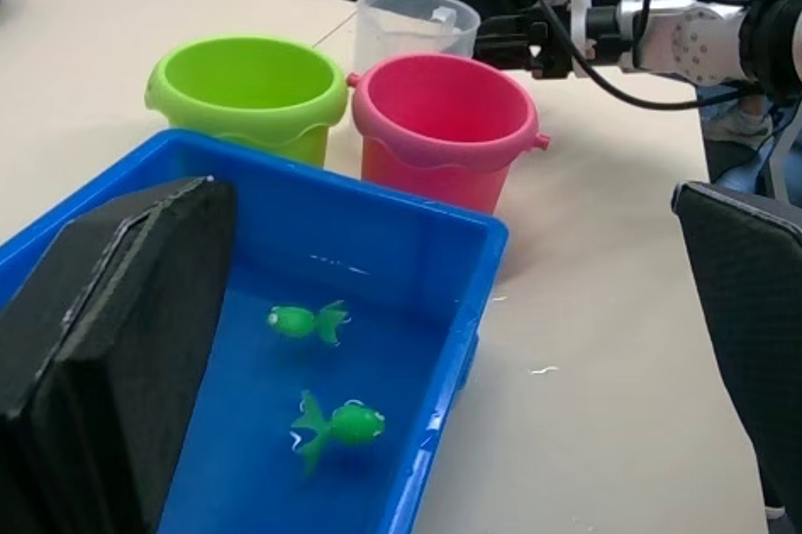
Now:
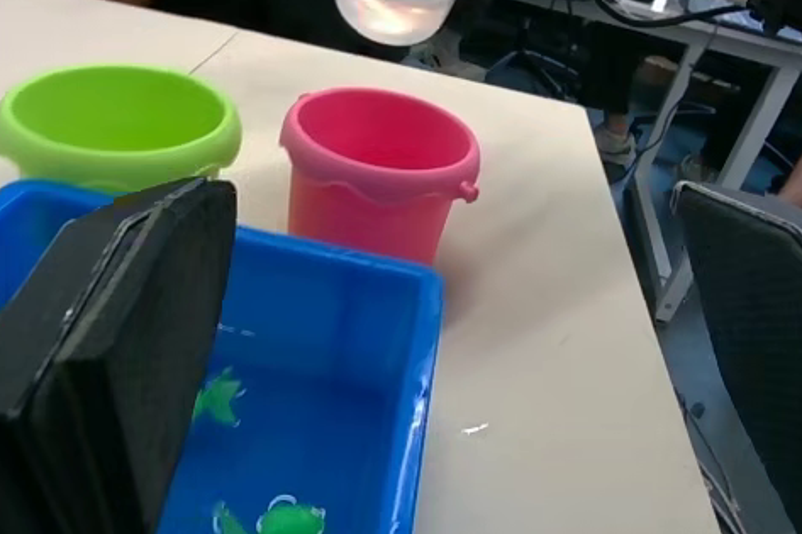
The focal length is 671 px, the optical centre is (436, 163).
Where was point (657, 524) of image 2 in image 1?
[703, 474]
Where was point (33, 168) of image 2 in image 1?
[179, 120]
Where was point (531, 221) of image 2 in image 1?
[622, 191]
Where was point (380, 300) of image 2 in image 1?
[453, 245]
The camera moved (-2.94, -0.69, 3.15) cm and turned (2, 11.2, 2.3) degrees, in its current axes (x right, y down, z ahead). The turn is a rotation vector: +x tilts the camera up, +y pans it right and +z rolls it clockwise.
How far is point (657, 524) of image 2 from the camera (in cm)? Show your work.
In image 1: (703, 474)
Lens distortion: small
Corrected for the turn = (703, 474) rotated by (-2, -11.2, -2.3) degrees = (575, 476)
Shift in x = 575 − 657 = -82 px
Pixels from centre = 575 − 436 = 139 px
Depth = (focal length × move right − pixels from centre × move ahead) / shift = (671 × (-2.94) − 139 × 3.15) / (-82) = (-1972.74 − 437.85) / (-82) = -2410.59 / (-82) = 29.4 cm
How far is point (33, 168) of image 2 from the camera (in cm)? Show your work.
In image 1: (179, 120)
Lens distortion: small
Corrected for the turn = (179, 120) rotated by (-2, -11.2, -2.3) degrees = (13, 155)
Shift in x = 13 − 33 = -20 px
Pixels from centre = 13 − 436 = -423 px
Depth = (focal length × move right − pixels from centre × move ahead) / shift = (671 × (-2.94) − (-423) × 3.15) / (-20) = (-1972.74 − (-1332.45)) / (-20) = -640.29 / (-20) = 32.0 cm
